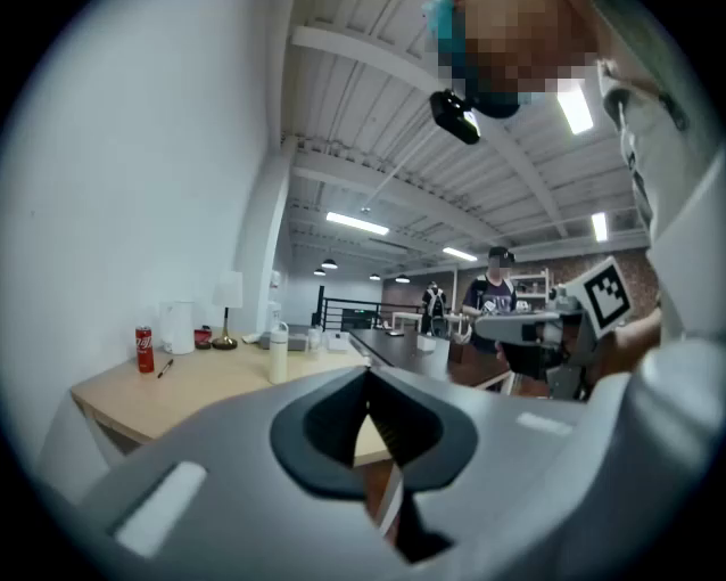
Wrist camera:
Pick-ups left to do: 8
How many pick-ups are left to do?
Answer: There are 8 pick-ups left to do.
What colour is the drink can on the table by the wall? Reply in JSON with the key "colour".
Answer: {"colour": "red"}
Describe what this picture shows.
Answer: A wide fisheye view past a gripper's dark jaws shows a large room with a wooden table holding a can, a bottle and a lamp, with people and other tables further back.
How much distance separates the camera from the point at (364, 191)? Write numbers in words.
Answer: Seven feet.
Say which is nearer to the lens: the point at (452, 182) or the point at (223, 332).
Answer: The point at (223, 332).
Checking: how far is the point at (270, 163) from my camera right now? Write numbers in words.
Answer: Five feet.
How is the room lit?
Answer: The room is lit by bright white lights on the ceiling.
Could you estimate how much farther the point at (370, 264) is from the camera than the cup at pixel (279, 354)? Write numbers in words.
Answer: Sixteen feet.
